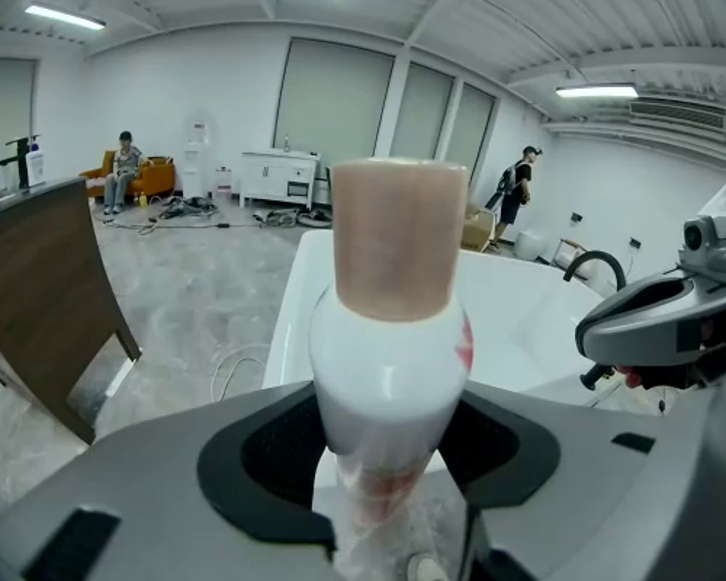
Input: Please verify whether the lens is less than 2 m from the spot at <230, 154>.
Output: Nope.
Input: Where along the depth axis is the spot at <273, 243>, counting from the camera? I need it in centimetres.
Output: 195 cm.
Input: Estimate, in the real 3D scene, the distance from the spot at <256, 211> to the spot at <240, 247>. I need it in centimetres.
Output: 104 cm.
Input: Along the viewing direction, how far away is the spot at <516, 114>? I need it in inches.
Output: 100 in.
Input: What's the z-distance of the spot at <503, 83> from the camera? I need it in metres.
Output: 2.13 m.
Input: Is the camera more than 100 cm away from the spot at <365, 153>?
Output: Yep.
